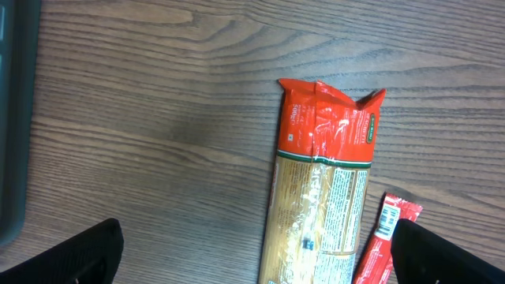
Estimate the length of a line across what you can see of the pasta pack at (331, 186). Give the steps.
True size ≈ 7.9 cm
Opposite edges: (273, 180), (365, 190)
Size in pixels = √((365 − 273)² + (190 − 180)²) = 93 px
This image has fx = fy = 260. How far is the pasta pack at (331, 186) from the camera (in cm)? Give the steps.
Distance = focal length × true size / size in pixels = 260 × 7.9 / 93 = 22.1 cm
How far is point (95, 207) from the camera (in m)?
0.258
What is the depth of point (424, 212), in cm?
24.9
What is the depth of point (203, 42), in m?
0.236
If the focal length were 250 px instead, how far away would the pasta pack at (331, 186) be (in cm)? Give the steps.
Distance = focal length × true size / size in pixels = 250 × 7.9 / 93 = 21.2 cm
